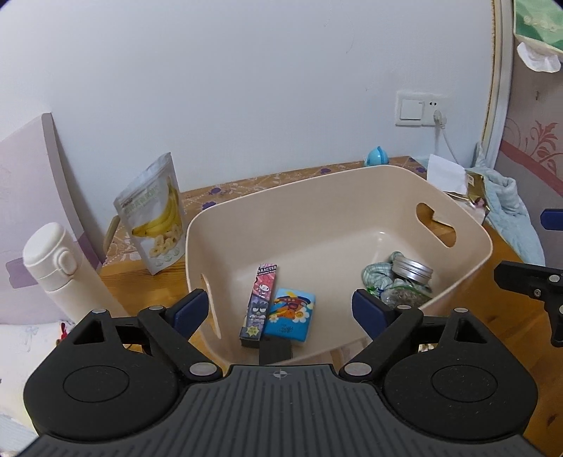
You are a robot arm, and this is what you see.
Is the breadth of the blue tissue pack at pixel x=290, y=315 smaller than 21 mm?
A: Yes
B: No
B

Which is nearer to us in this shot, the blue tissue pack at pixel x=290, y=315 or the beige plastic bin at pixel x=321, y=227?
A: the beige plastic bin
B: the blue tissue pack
B

